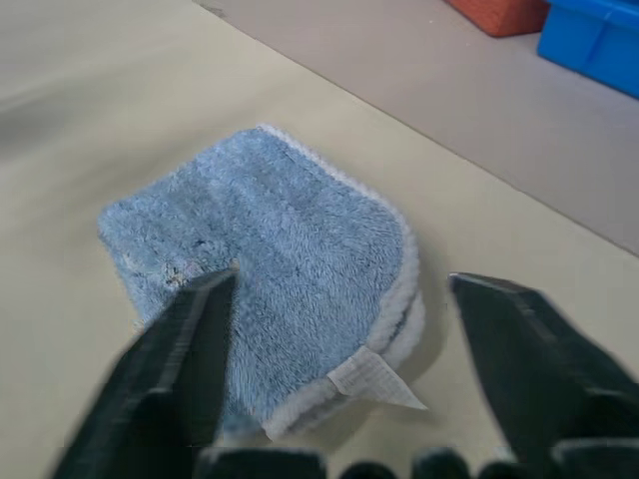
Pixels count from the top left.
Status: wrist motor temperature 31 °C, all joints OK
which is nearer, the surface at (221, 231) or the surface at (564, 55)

surface at (221, 231)

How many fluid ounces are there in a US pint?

There are 16 US fluid ounces in a US pint.

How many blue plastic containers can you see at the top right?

Just one.

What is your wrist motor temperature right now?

31 °C.

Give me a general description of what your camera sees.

A fluffy cloth with a pale edge and a small tag lies on a plain, light-coloured surface. My two dark gripper fingers reach in from the bottom of the view. Parts of a reddish object and a blue container show in the top right corner.

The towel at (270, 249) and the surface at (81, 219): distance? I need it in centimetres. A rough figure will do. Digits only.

12

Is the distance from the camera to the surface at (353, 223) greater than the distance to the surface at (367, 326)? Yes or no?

Yes

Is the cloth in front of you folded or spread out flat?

The cloth is folded over.

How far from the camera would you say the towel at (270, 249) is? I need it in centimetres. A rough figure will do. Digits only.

18

